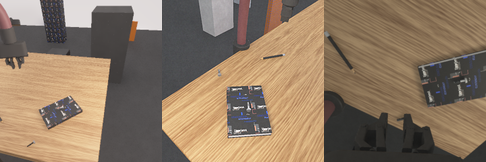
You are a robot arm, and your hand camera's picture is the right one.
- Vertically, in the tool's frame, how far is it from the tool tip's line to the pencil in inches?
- Up 0.6 in
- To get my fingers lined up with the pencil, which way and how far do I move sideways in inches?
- Left 6.3 in
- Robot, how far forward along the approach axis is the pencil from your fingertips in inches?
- 10.5 in
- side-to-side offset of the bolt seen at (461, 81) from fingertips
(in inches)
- Right 6.5 in
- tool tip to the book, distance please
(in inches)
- 11.5 in
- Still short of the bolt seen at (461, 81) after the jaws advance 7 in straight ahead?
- Yes
